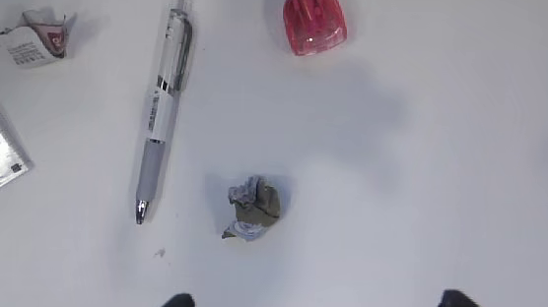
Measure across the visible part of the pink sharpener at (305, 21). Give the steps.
Actual size ≈ 3.9 cm
Opposite edges: (283, 21), (345, 21)
Size in the image = 345 - 283 = 62 px
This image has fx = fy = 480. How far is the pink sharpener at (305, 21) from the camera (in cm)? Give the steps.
Distance = focal length * actual size / size in the image = 480 * 3.9 / 62 = 30.2 cm
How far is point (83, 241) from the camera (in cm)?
32.4
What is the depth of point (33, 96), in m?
0.320
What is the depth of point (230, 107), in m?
0.320
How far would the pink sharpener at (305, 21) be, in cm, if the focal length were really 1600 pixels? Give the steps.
Distance = focal length * actual size / size in the image = 1600 * 3.9 / 62 = 100.6 cm
